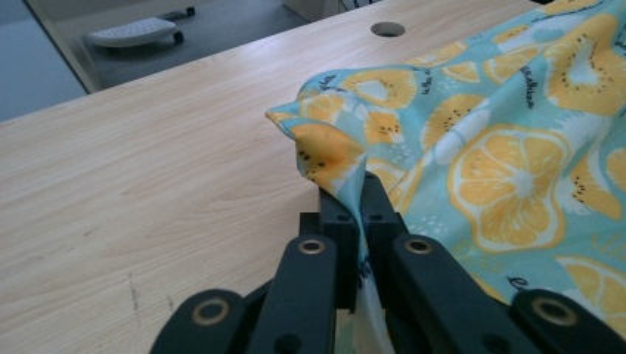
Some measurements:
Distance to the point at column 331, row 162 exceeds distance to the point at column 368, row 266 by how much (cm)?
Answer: 2.4
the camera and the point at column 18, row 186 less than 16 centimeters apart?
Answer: no
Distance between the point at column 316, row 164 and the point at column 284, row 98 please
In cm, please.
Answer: 26.8
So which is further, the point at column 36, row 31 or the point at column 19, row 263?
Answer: point at column 36, row 31
